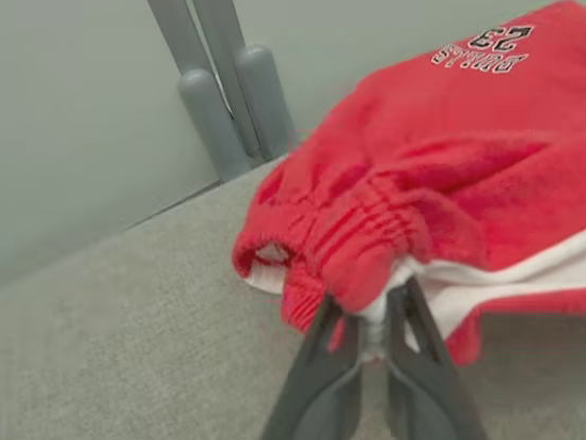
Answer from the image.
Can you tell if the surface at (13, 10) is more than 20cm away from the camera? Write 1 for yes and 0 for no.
1
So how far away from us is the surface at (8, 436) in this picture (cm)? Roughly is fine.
That's 23cm.
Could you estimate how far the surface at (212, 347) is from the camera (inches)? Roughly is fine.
Close to 9in.
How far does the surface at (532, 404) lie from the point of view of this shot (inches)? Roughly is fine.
It's about 8in away.
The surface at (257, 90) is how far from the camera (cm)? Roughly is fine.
It's roughly 60cm from the lens.
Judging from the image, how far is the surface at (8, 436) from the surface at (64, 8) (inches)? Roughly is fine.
About 14in.
